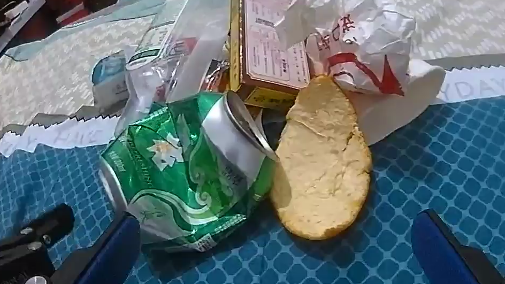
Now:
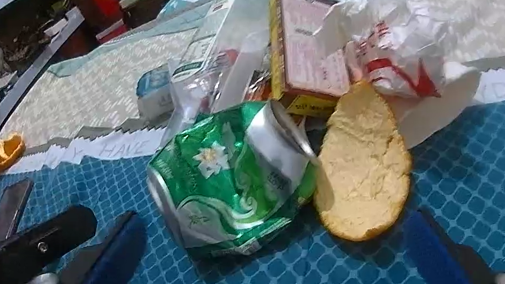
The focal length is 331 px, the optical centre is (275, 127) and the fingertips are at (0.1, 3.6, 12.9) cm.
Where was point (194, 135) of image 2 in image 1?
[149, 126]
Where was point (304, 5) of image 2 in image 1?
out of view
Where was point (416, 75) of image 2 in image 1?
[381, 71]
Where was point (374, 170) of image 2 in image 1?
[333, 167]
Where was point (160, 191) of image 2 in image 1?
[112, 184]
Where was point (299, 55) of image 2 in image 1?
[259, 46]
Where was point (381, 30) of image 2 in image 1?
[345, 24]
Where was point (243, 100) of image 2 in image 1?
[199, 90]
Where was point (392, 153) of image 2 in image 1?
[352, 150]
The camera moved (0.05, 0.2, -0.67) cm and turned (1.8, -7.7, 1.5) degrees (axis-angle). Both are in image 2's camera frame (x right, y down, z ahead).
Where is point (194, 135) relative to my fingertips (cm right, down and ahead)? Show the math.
Same point in image 1: (149, 126)
Lens distortion: small
Corrected for the turn = (149, 126) rotated by (-1.8, 7.7, -1.5) degrees = (198, 139)
Parallax in x = 198 - 194 = 4 px, too small to triangulate
Depth by eye ≈ 21.6 cm
Right of the camera = (x - centre x) · depth / focal length = (194 - 275) · 21.6 / 331 = -5.3 cm
Down from the camera = (y - centre y) · depth / focal length = (135 - 127) · 21.6 / 331 = 0.5 cm
Offset = (right, down, depth) - fingertips = (-5.3, 0.5, 21.6) - (0.1, 3.6, 12.9) = (-5.4, -3.1, 8.7) cm
Between the fingers? no
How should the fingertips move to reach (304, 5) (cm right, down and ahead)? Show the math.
Same point in image 1: out of view, so can't triangulate
Depth by eye ≈ 27.7 cm
Right of the camera ≈ 2.5 cm
Down from the camera ≈ -10.7 cm
Offset = (right, down, depth) - fingertips = (2.5, -10.7, 27.7) - (0.1, 3.6, 12.9) = (2.4, -14.3, 14.8) cm
Between the fingers? no
